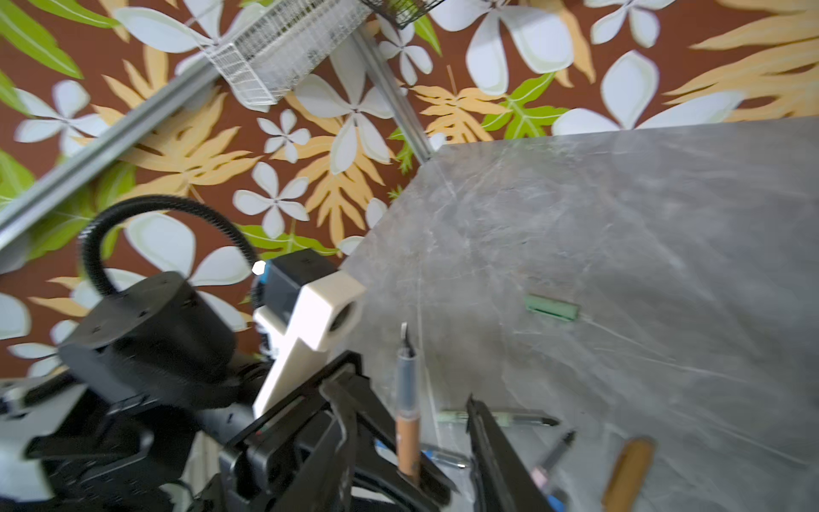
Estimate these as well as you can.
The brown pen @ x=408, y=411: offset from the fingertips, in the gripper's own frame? right: 0.1 centimeters, down: 3.4 centimeters and forward: 2.7 centimeters
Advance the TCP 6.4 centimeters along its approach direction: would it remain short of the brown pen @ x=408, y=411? nope
